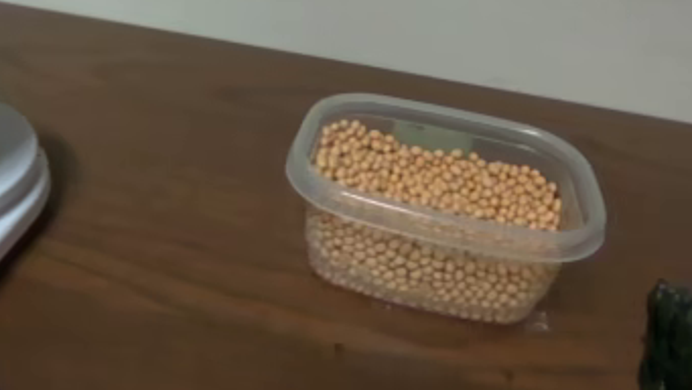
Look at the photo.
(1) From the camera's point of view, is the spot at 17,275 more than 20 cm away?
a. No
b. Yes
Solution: b
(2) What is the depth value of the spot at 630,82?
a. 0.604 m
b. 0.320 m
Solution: a
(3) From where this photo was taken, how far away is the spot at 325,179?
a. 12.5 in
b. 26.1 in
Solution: a
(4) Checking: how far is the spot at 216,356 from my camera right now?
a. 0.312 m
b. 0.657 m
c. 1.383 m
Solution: a
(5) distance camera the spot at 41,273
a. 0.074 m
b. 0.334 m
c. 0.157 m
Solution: b
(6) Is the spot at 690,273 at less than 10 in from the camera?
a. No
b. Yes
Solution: a
